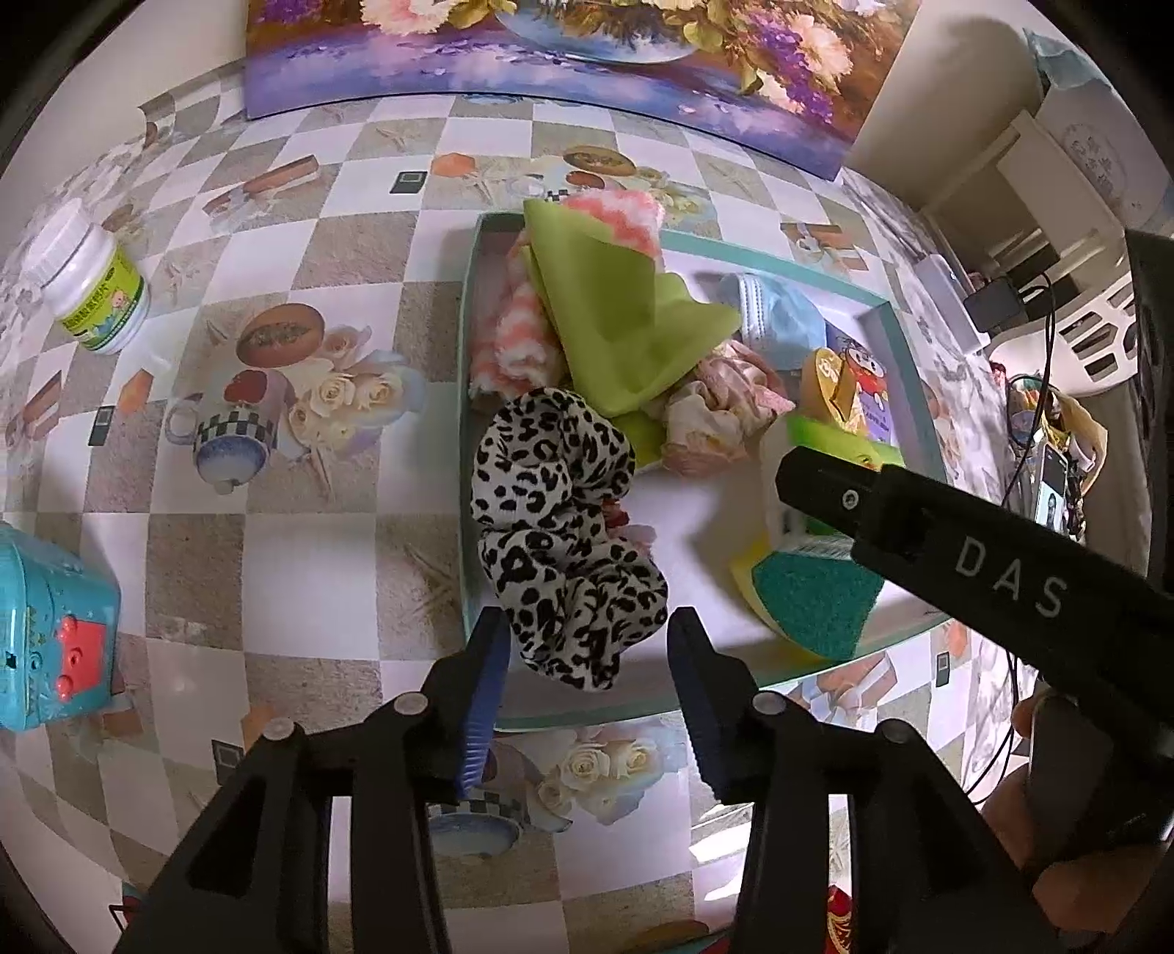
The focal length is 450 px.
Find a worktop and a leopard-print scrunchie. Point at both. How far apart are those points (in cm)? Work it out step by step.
Worktop: pixel (294, 551), depth ≈ 16.4 cm
Leopard-print scrunchie: pixel (558, 529), depth ≈ 14.5 cm
Offset in the image plane ≈ 11.7 cm
Depth offset = 16.4 - 14.5 = 1.9 cm
Straight-line distance = √(offset in the image plane² + depth offset²) = √(11.7² + 1.9²) = 11.9 cm
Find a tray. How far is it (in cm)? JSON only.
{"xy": [464, 412], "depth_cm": 16.9}
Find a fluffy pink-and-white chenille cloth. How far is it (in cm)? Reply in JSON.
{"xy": [514, 346], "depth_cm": 15.6}
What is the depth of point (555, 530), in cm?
14.4
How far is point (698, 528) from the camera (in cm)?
20.7
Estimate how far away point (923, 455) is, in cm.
24.6
